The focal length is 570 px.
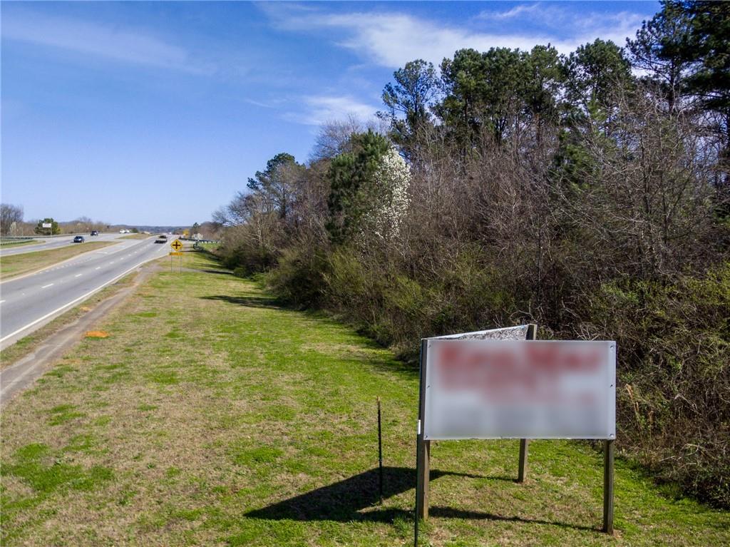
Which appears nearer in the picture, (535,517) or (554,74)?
(535,517)

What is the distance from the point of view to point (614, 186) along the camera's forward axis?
9750mm

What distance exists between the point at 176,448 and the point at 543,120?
28.6m

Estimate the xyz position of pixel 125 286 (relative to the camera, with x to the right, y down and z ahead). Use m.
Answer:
(-12.54, 0.67, 29.64)

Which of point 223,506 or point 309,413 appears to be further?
point 309,413

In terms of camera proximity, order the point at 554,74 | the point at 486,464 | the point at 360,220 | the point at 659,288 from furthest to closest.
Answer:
the point at 554,74, the point at 360,220, the point at 659,288, the point at 486,464

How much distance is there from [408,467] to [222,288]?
92.2ft

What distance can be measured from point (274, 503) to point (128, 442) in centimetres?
277

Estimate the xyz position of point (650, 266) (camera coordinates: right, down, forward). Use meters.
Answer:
(4.66, -0.12, 9.25)

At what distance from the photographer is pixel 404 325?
15.9 meters

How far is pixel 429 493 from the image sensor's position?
600cm

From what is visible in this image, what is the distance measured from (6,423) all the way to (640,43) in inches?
954

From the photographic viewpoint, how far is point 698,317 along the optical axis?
25.0 feet

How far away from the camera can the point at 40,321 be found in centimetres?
1795

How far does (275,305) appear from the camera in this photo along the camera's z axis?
26.9m

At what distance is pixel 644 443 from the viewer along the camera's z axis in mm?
7047

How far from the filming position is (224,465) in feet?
22.0

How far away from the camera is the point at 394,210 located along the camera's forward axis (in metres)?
22.9

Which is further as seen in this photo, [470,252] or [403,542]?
[470,252]

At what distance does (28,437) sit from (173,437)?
1943 mm

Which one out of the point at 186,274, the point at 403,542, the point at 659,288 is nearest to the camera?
the point at 403,542

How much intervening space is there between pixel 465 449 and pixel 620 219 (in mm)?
4635

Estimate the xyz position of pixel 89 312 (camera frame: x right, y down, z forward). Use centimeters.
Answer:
(-965, 137, 1986)
